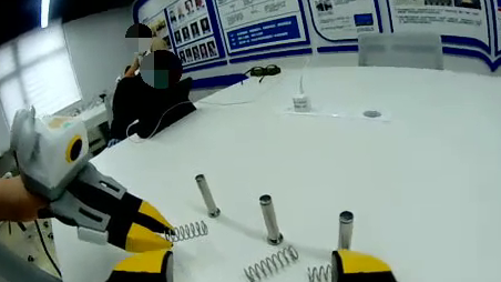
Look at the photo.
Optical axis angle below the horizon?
24 degrees
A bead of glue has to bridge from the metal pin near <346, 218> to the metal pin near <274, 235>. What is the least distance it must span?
6.3cm
